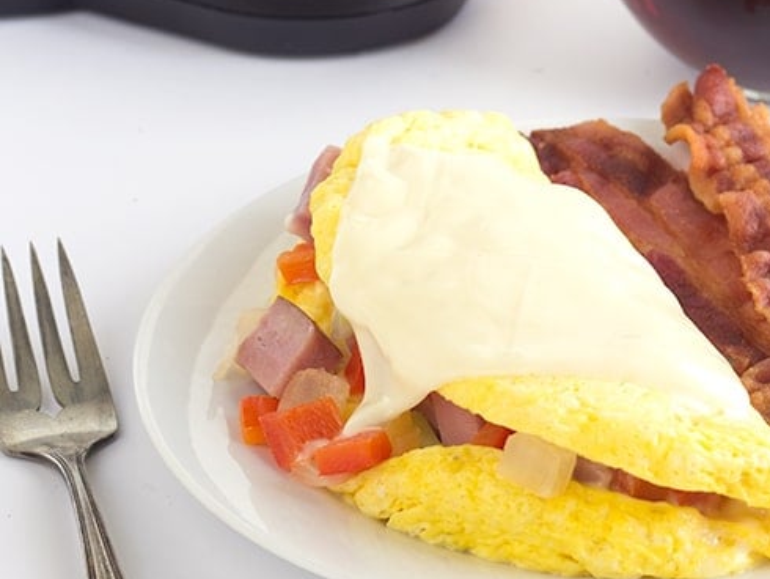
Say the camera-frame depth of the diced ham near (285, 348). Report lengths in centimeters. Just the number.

69

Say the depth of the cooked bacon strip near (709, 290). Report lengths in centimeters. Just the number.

72

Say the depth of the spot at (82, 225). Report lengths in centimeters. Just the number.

79

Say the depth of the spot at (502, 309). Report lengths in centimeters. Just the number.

67

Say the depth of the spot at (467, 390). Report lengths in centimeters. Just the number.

66

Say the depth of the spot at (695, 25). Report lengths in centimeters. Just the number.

82

